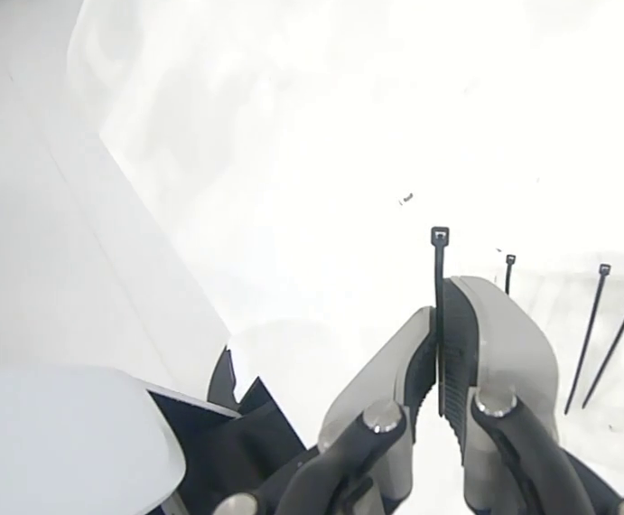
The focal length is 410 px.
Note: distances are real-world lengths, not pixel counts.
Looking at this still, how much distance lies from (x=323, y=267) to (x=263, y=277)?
0.068 m

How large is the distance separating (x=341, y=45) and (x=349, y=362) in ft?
0.767

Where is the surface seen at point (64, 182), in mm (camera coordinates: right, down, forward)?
(-1023, -305, 2290)

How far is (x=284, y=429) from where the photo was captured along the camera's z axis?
0.681m

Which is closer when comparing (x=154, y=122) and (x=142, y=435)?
(x=142, y=435)

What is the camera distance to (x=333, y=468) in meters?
0.073

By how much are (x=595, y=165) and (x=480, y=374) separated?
0.569ft

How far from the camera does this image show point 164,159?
18.45 inches

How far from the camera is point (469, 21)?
9.85 inches

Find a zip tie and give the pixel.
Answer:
[438, 255]

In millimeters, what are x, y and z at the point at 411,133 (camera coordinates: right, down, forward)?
(69, -83, 276)

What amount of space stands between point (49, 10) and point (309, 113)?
98.19 inches

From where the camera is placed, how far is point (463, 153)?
24.7 centimetres

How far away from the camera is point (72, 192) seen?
7.373 feet

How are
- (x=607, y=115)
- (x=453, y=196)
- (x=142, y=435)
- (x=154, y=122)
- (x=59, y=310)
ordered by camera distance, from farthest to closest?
1. (x=59, y=310)
2. (x=154, y=122)
3. (x=142, y=435)
4. (x=453, y=196)
5. (x=607, y=115)

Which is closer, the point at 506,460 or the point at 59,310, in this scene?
the point at 506,460

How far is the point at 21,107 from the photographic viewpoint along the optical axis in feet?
8.444

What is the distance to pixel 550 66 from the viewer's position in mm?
213
